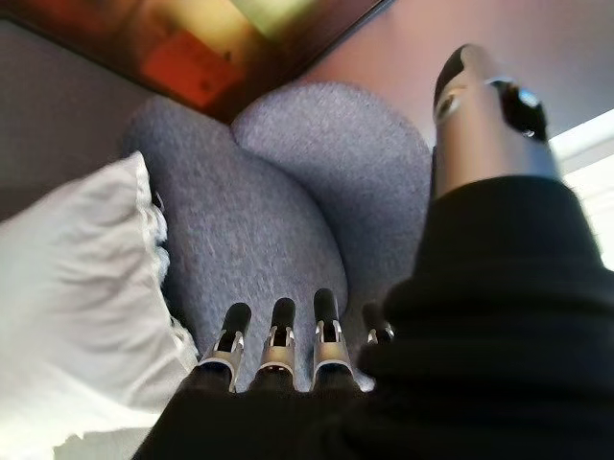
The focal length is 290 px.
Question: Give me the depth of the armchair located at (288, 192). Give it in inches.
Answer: 30.4 inches

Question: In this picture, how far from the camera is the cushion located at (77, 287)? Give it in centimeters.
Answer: 36.1 centimeters

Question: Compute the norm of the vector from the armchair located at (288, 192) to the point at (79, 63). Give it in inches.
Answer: 29.1 inches

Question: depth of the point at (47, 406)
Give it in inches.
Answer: 13.9 inches

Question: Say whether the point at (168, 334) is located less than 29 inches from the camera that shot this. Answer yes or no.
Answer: Yes

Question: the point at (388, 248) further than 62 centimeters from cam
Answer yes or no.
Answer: Yes

